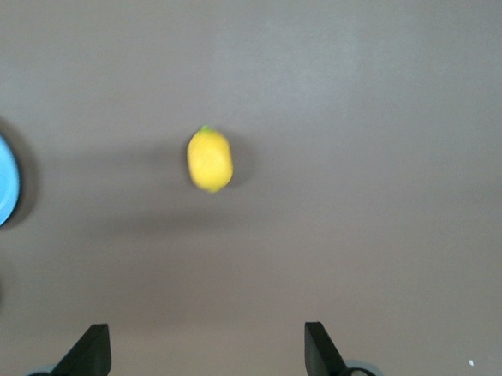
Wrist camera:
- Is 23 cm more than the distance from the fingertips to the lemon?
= no
